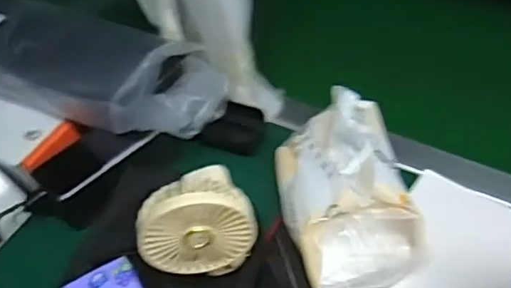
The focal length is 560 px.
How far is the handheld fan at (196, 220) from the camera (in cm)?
45.0
